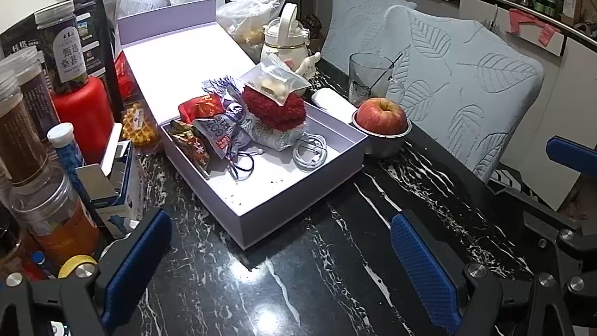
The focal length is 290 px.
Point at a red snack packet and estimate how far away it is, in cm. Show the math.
Pixel: (206, 105)
Edge pixels: (180, 114), (221, 101)
Apparent size = √((221 - 180)² + (114 - 101)²) = 43 px
Physical size ≈ 6.7 cm
Depth = focal length × physical size / apparent size = 290 × 6.7 / 43 = 45.2 cm
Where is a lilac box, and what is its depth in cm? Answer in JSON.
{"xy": [175, 49], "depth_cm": 50.9}
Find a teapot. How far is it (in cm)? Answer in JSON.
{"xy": [285, 38], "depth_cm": 50.5}
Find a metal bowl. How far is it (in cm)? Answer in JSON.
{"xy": [381, 145], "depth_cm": 40.2}
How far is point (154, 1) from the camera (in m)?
0.574
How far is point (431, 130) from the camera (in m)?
0.569
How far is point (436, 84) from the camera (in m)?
0.571
